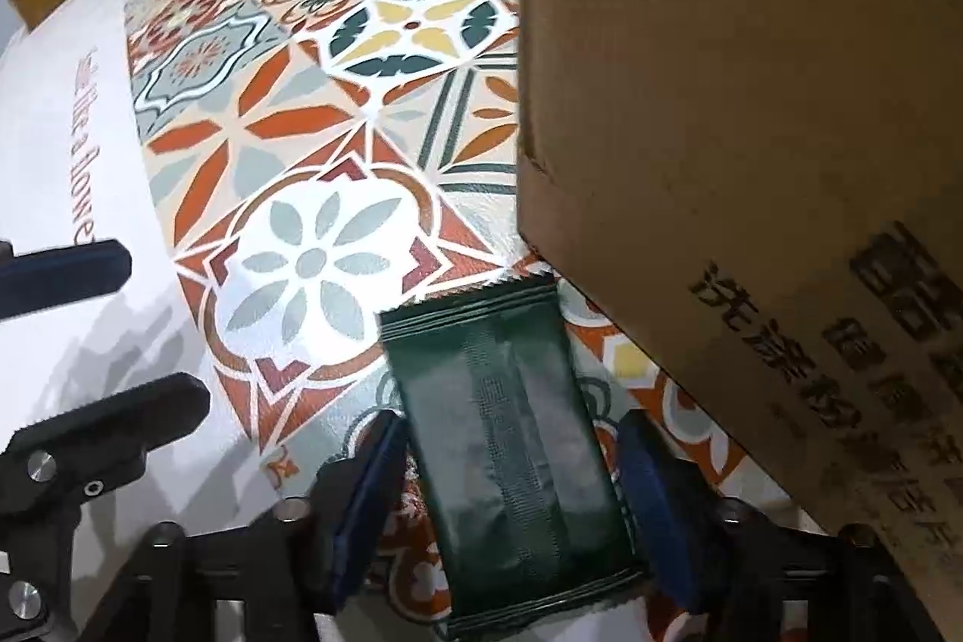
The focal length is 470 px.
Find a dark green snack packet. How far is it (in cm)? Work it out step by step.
Position in the image: (514, 478)
Edges: (420, 480), (593, 428)
Size in the image = sqrt((593 - 420)^2 + (480 - 428)^2) = 181 px
Real size ≈ 4.7 cm
Distance = focal length * real size / size in the image = 470 * 4.7 / 181 = 12.2 cm
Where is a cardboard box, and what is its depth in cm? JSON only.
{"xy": [817, 13], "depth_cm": 3.2}
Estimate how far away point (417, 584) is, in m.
0.107
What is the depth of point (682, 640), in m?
0.098
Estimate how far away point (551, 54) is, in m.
0.070
